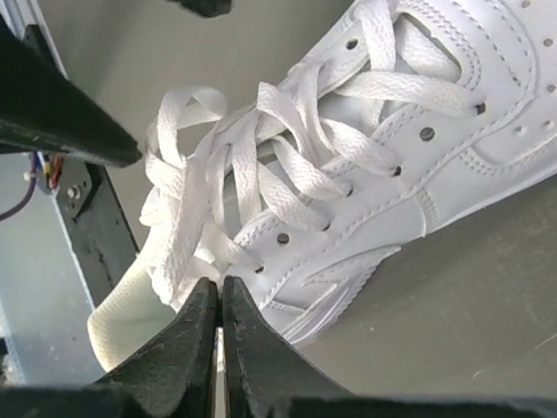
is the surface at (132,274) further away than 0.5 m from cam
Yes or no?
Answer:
no
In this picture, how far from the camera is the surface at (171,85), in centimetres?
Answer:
Roughly 36.2 cm.
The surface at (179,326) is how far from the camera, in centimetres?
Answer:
About 10.3 cm.
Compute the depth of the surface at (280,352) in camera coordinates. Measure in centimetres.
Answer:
The depth is 9.2 cm.
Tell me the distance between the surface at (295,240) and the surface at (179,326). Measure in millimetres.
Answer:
Approximately 63 mm.
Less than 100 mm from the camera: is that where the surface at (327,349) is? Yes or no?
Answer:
no
